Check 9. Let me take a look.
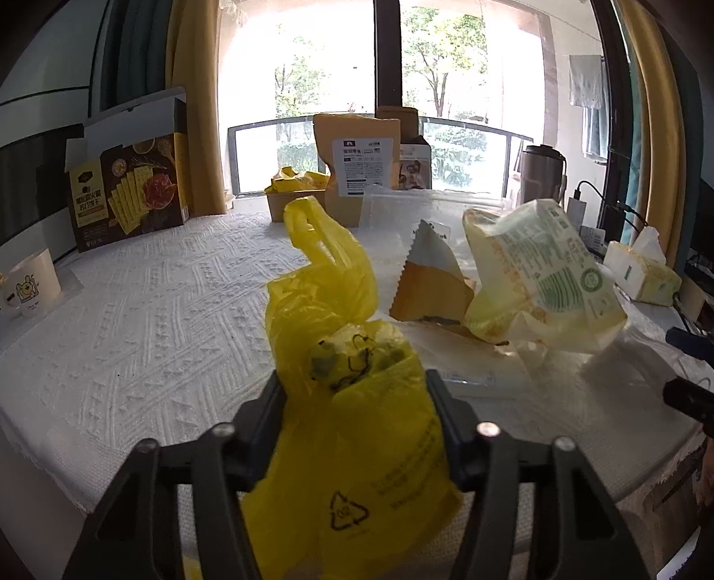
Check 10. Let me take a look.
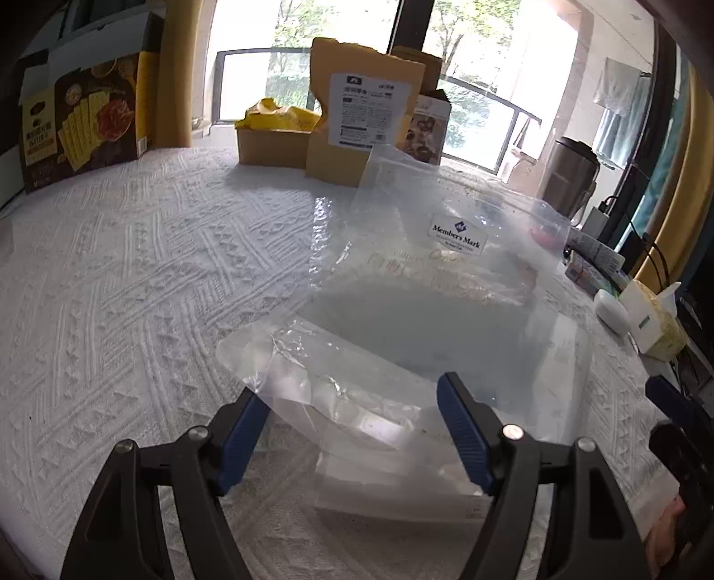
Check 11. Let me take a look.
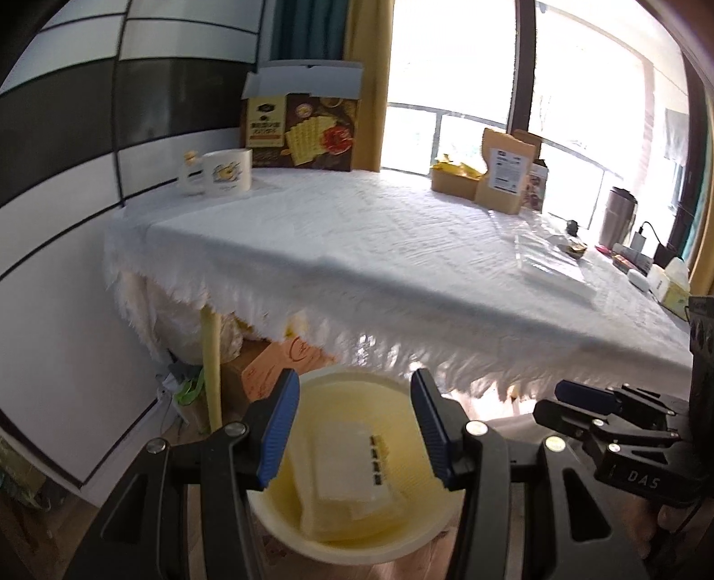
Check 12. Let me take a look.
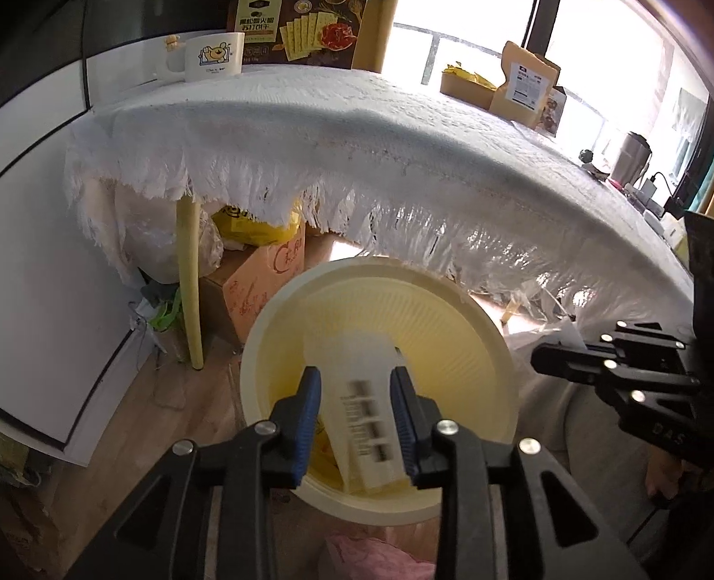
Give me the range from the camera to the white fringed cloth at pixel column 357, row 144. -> About 0.187 m.
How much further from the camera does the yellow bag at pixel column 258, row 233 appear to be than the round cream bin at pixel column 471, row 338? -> My estimate is 0.391 m.
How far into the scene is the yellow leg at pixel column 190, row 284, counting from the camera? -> Its depth is about 0.507 m.
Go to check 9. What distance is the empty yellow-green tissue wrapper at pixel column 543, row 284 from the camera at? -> Roughly 0.129 m.
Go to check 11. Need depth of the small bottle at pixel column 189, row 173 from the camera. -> The camera is 0.425 m from the small bottle at pixel column 189, row 173.
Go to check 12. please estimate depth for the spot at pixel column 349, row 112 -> 0.178 m, roughly.
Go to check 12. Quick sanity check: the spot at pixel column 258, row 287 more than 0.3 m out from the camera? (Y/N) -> Y
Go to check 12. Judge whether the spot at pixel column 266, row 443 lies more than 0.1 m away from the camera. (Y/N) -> N
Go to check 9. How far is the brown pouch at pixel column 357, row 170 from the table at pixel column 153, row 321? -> Roughly 0.352 m.
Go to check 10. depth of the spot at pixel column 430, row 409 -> Its depth is about 0.126 m.
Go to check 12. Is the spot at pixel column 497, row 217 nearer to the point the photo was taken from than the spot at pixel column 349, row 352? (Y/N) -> Y
